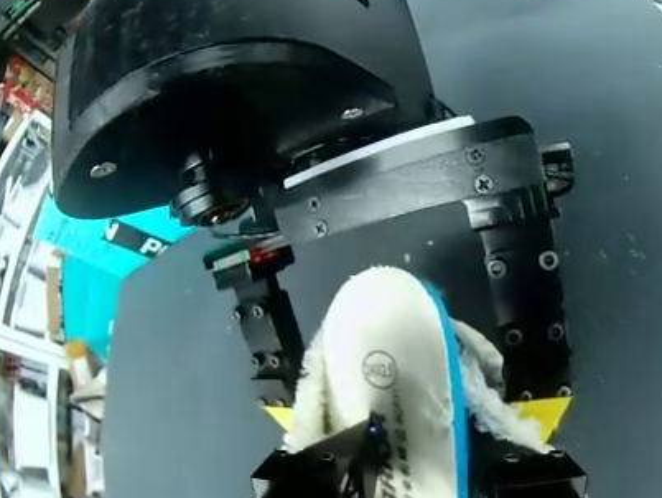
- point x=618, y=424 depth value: 8 cm
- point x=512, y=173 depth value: 7 cm
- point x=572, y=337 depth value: 11 cm
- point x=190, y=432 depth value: 21 cm
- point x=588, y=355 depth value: 10 cm
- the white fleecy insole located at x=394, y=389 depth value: 10 cm
